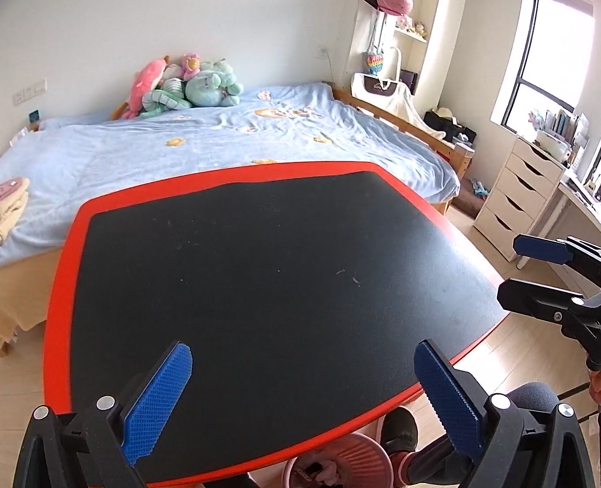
1. What depth would a depth sensor at the camera report for the spot at pixel (x=287, y=98)? A rough figure will do. Write numbers in words.
One hundred forty-four centimetres
2. Camera distance of the spot at pixel (x=211, y=103)? A rough figure will do. Write numbers in words.
One hundred nineteen centimetres
3. i need the depth for the spot at pixel (x=504, y=127)
A rough figure will do. Write numbers in words.
One hundred fifty-eight centimetres
4. Where along the depth axis is the spot at pixel (x=331, y=257), counting from the camera? A rough figure will do. Write numbers in words.
Forty centimetres
5. Based on this photo, what's the distance between the spot at pixel (x=331, y=257) and the spot at pixel (x=180, y=185)? A rough figure will do. Write numbers in words.
Thirty-three centimetres
6. please estimate depth for the spot at pixel (x=140, y=99)
A rough figure will do. Write numbers in words.
One hundred four centimetres
7. For this image, determine the depth of the spot at pixel (x=147, y=302). A rough figure will do. Write numbers in words.
Twenty-nine centimetres
